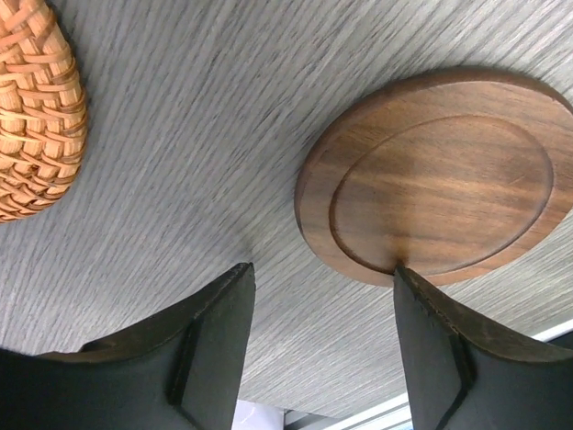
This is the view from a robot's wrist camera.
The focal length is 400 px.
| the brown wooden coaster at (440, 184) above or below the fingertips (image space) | above |
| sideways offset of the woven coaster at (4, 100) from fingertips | left by 0.074 metres |
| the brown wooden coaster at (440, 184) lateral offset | right by 0.036 metres |
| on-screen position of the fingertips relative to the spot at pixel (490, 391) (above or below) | above |
